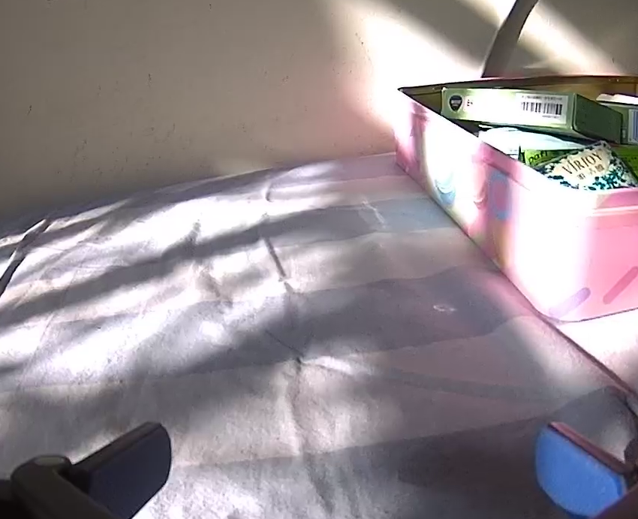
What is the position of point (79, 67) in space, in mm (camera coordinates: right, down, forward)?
(-224, -181, 469)

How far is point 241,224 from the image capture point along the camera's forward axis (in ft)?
1.354

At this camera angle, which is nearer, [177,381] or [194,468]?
[194,468]

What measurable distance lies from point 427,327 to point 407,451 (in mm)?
82

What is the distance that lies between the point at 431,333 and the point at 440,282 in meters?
0.047

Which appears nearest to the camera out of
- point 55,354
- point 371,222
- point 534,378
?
point 534,378

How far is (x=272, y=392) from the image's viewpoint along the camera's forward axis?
9.76 inches

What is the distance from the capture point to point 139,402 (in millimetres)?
251

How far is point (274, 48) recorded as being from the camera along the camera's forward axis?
0.485m

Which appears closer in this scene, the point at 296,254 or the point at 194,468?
the point at 194,468

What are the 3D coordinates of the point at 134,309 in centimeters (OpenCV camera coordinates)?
(-11.1, 2.9, 32.3)

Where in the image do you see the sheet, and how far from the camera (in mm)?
(230, 340), 286 mm

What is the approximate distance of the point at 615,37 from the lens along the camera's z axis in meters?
0.499

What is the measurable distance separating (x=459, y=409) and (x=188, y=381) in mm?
127

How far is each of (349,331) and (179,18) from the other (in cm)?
34.1

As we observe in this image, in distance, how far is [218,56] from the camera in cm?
48.3

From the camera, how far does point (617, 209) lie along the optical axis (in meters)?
0.237

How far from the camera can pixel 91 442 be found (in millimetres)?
229
